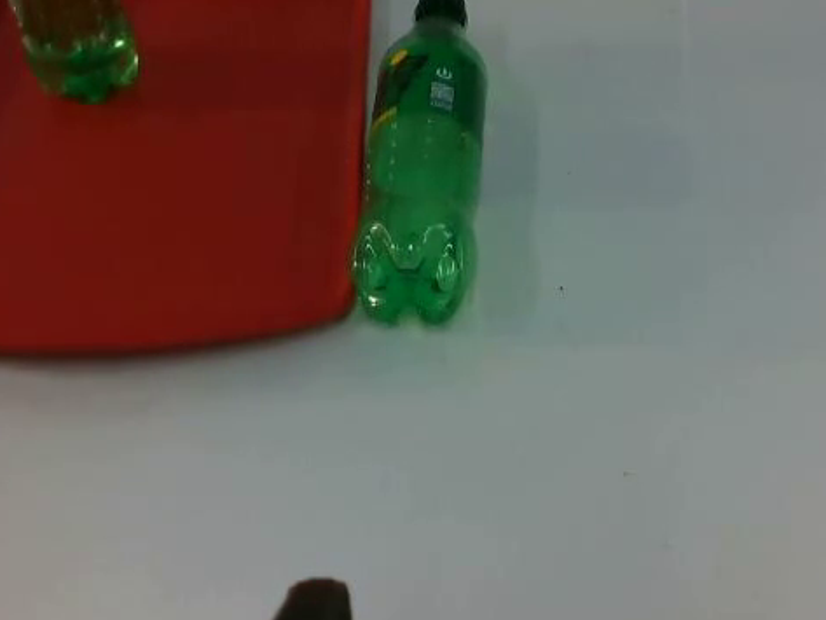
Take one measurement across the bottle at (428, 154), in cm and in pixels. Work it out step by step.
True size: about 5.8 cm
Endpoints: (366, 151), (481, 158)
Size in pixels = sqrt((481 - 366)^2 + (158 - 151)^2) = 115 px
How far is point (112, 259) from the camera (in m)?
0.556
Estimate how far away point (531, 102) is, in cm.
62.4
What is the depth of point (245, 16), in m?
0.696
